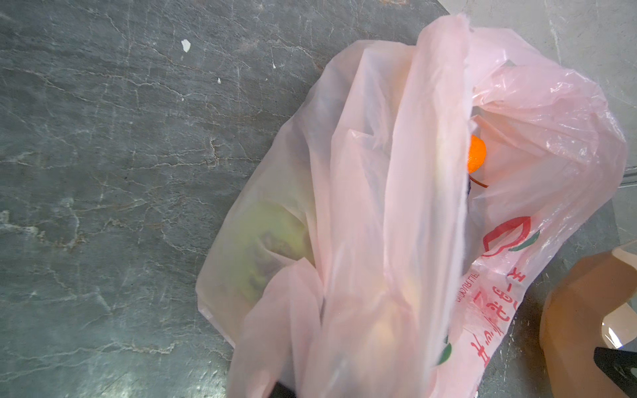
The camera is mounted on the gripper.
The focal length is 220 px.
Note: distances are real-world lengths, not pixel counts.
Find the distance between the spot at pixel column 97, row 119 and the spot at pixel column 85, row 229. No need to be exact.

7cm.

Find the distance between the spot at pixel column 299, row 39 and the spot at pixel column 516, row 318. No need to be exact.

43cm.

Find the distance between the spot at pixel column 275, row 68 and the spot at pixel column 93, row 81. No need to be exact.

13cm.

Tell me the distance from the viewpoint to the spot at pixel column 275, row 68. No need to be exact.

21cm.

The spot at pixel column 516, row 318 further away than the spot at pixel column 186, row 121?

Yep.

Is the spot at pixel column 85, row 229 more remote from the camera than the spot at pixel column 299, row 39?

Nope.

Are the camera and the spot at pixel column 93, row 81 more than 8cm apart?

Yep.

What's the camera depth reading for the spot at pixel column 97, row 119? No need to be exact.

14cm.

